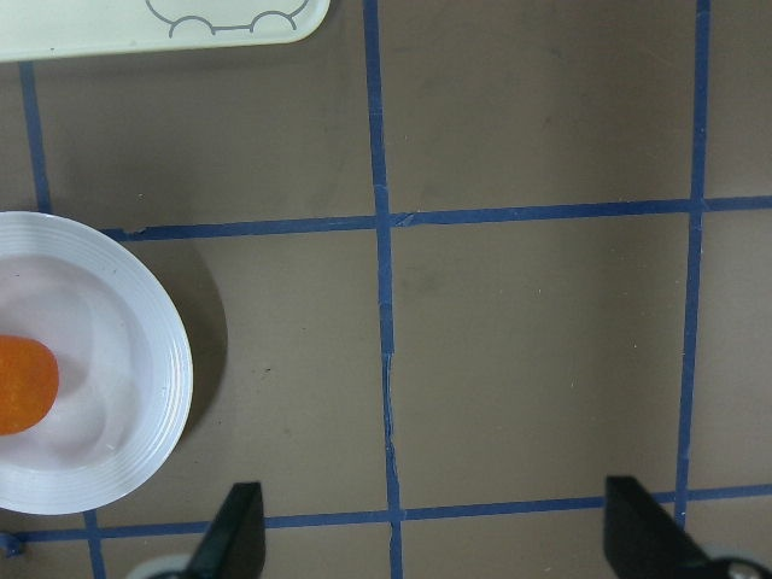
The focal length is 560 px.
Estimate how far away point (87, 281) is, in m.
0.400
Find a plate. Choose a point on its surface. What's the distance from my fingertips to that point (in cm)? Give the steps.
Where the fingertips would meet: at (429, 491), depth ≈ 16.0 cm
Plate: at (76, 294), depth ≈ 40.9 cm
Forward = object depth - fingertip depth = 40.9 - 16.0 = 24.9 cm
Right of the fingertips ≈ -24.0 cm
Down from the fingertips ≈ -5.4 cm
Straight-line distance = √(forward² + right² + down²) = √(24.9² + (-24.0)² + (-5.4)²) = 35.0 cm
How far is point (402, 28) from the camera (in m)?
0.393
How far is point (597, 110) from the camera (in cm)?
40.7
